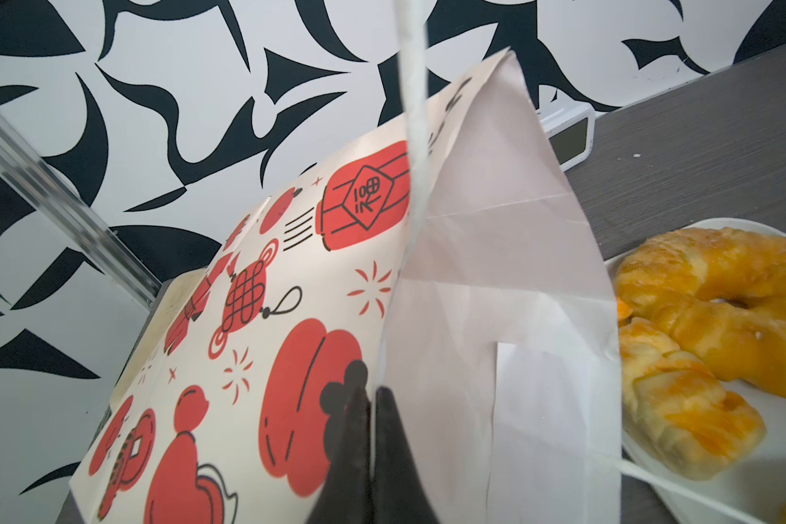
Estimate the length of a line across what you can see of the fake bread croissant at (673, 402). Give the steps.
Real span ≈ 6.1 cm
Opposite edges: (638, 442), (706, 366)
Apparent span = sqrt((706 - 638)^2 + (442 - 366)^2) = 102 px
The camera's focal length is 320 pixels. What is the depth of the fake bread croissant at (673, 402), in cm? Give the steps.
Depth = focal length * real span / apparent span = 320 * 6.1 / 102 = 19.1 cm
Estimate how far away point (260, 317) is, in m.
0.152
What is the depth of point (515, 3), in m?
0.436
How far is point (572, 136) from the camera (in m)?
0.405
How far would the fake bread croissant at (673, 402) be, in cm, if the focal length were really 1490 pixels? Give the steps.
Depth = focal length * real span / apparent span = 1490 * 6.1 / 102 = 89.1 cm
